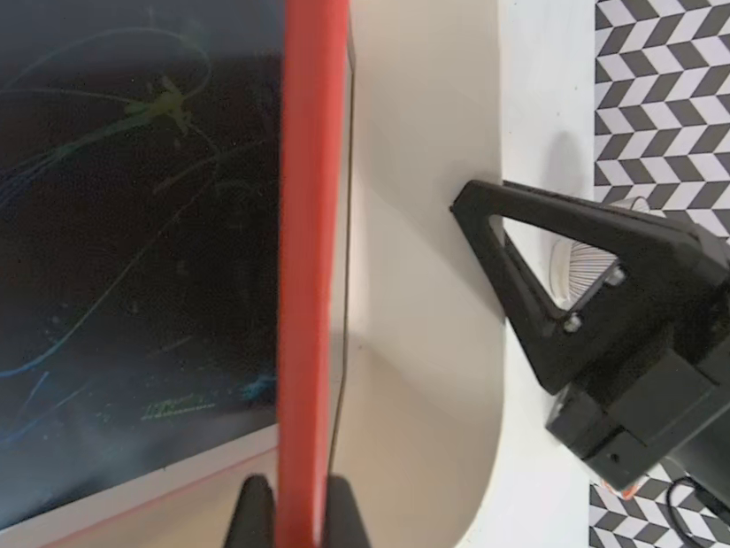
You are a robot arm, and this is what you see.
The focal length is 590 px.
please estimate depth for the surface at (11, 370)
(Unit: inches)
6.0 inches
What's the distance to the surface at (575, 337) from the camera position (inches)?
9.4 inches
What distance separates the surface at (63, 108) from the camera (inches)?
6.1 inches
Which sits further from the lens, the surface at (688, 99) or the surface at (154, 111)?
The surface at (688, 99)
